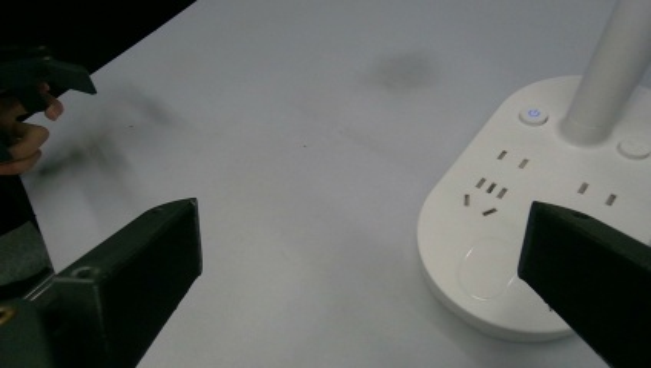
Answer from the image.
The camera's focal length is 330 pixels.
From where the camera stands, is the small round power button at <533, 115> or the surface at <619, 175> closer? The closer one is the surface at <619, 175>.
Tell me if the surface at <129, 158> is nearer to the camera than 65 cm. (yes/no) yes
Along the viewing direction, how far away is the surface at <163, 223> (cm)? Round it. Roughly 8 cm from the viewpoint.
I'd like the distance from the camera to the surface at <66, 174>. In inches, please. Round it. Somewhere near 15 in.
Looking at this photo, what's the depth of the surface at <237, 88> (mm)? Estimated at 371 mm.
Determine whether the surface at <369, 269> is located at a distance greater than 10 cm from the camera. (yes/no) yes
